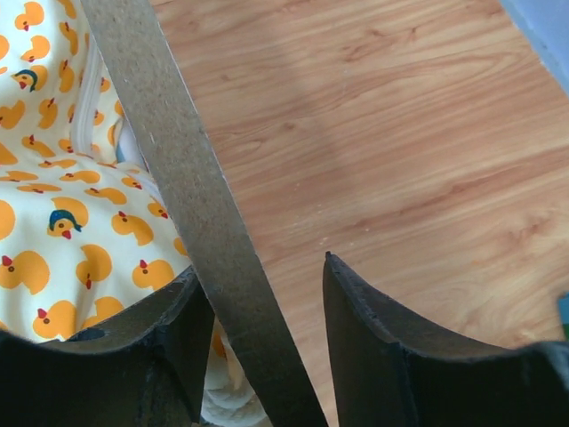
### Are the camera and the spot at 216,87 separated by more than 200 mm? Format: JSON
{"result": true}

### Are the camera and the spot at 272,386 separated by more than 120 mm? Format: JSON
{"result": false}

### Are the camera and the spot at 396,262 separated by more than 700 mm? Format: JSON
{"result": false}

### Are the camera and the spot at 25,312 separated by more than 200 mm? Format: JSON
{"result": false}

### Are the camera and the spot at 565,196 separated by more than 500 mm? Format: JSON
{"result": false}

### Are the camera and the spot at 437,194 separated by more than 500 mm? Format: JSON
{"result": false}

